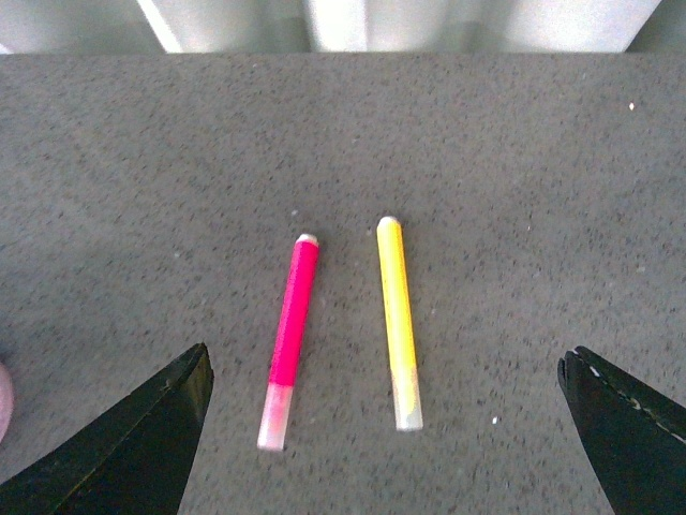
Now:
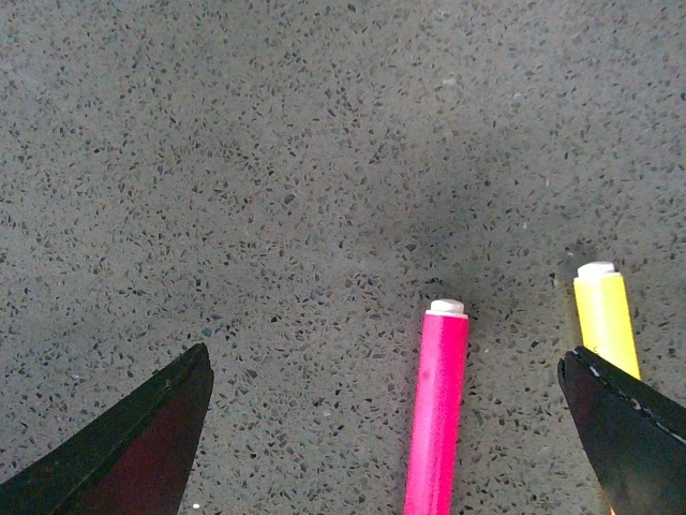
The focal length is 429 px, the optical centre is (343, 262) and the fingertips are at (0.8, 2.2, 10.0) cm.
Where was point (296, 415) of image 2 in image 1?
[221, 300]
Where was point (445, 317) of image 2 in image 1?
[303, 241]
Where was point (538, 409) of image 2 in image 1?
[356, 297]
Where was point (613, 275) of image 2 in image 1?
[396, 224]
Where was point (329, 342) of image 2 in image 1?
[243, 261]
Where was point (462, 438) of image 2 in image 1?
[312, 312]
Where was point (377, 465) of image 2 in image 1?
[264, 327]
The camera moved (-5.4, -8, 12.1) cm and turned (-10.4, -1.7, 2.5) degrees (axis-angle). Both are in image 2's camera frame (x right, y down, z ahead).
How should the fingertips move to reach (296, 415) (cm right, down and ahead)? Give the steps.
In image 1: (221, 300)
Lens distortion: small
With the camera's turn undone = (221, 300) rotated by (10.4, 1.7, -2.5) degrees = (235, 227)
Parallax in y = 227 - 415 = -188 px
Pixels from centre = 227 - 262 = -35 px
Depth = (focal length × move down - pixels from centre × move ahead) / parallax = (429 × (-8) - (-35) × 12.1) / (-188) = (-3432 - (-423.5)) / (-188) = -3008.5 / (-188) = 16.0 cm
Right of the camera = (x - centre x) × depth / focal length = (296 - 343) × 16.0 / 429 = -1.8 cm
Down from the camera = (y - centre y) × depth / focal length = (415 - 262) × 16.0 / 429 = 5.7 cm
From the fingertips = (right, down, depth) - fingertips = (-1.8, 5.7, 16.0) - (0.8, 2.2, 10.0) = (-2.6, 3.5, 6.0) cm
Would closing now pinch that exact spot? no
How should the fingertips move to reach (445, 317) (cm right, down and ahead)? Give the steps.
In image 1: (303, 241)
Lens distortion: small
With the camera's turn undone = (303, 241) rotated by (10.4, 1.7, -2.5) degrees = (312, 163)
Parallax in y = 163 - 317 = -154 px
Pixels from centre = 163 - 262 = -99 px
Depth = (focal length × move down - pixels from centre × move ahead) / parallax = (429 × (-8) - (-99) × 12.1) / (-154) = (-3432 - (-1197.9)) / (-154) = -2234.1 / (-154) = 14.5 cm
Right of the camera = (x - centre x) × depth / focal length = (445 - 343) × 14.5 / 429 = 3.4 cm
Down from the camera = (y - centre y) × depth / focal length = (317 - 262) × 14.5 / 429 = 1.9 cm
From the fingertips = (right, down, depth) - fingertips = (3.4, 1.9, 14.5) - (0.8, 2.2, 10.0) = (2.6, -0.3, 4.5) cm
Would closing now pinch that exact spot? no
